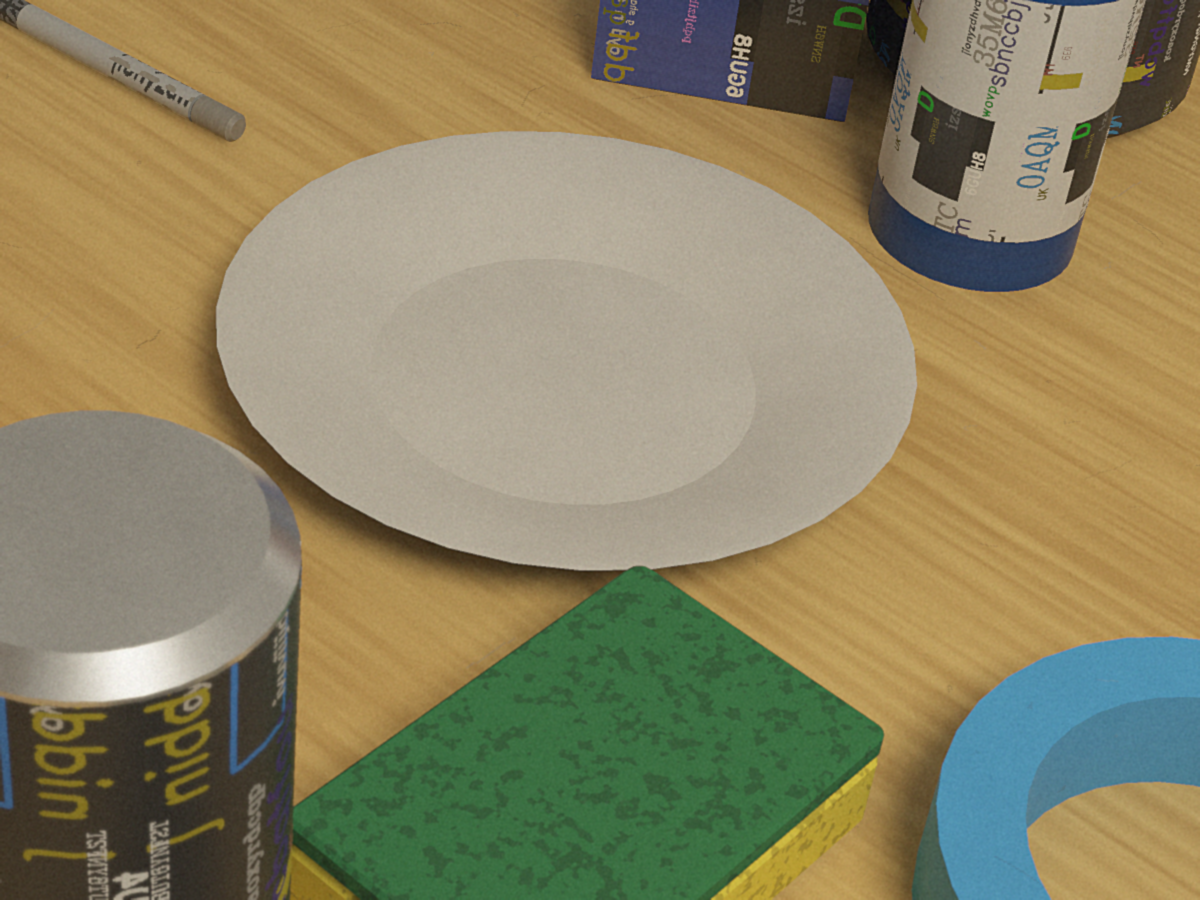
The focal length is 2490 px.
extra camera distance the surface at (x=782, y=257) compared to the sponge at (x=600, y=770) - 14.2 cm
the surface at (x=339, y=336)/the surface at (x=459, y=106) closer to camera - The surface at (x=339, y=336)
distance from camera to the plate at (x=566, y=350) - 55.9 cm
